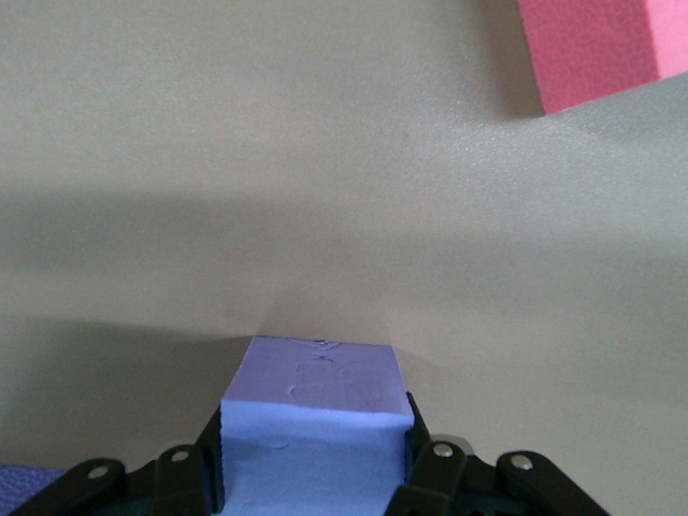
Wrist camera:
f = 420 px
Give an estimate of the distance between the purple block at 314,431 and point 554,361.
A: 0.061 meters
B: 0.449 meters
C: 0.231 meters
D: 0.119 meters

D

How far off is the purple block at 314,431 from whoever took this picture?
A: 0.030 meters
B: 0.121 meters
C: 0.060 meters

B

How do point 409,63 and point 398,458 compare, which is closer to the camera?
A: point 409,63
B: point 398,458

B

